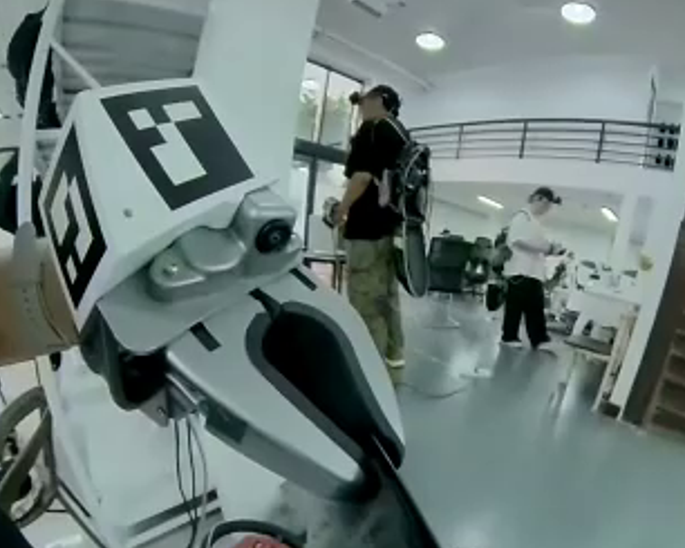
**depth of the spot at pixel [598, 350]
Give it in meters.**
1.71 m

**For the spot at pixel [303, 296] and the spot at pixel [493, 484], whose distance to the camera is larger?**
the spot at pixel [493, 484]

**Depth of the spot at pixel [504, 68] from the viewer, in meters?**
5.87 m

